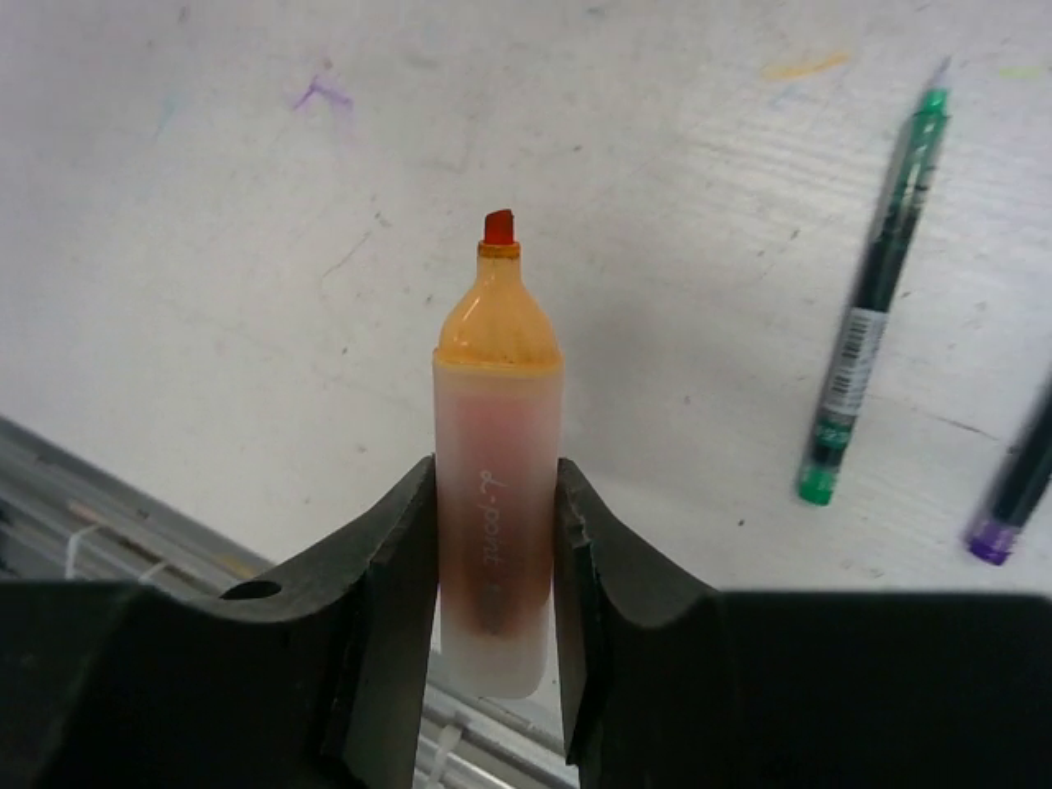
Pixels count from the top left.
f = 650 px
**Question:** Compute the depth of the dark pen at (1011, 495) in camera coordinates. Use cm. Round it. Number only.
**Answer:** 17

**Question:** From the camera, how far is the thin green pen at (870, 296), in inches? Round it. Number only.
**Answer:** 7

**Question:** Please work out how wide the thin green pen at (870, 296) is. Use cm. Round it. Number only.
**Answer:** 1

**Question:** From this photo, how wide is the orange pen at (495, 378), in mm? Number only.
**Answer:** 25

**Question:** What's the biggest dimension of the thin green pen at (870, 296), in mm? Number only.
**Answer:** 125

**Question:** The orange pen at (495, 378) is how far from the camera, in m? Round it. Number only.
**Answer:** 0.12

